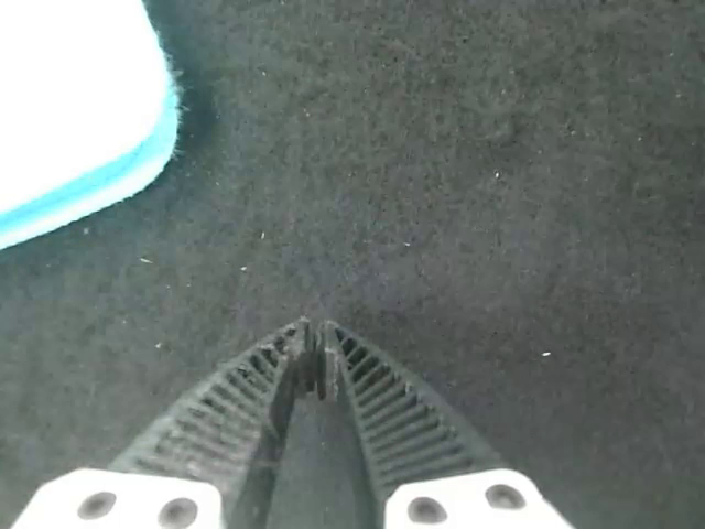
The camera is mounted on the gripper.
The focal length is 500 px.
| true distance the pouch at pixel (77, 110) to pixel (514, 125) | 128 millimetres |
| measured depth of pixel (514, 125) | 145 millimetres |
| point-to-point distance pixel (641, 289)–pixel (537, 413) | 46 millimetres |
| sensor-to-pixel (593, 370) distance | 140 millimetres |
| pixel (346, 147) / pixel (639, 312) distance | 95 millimetres |
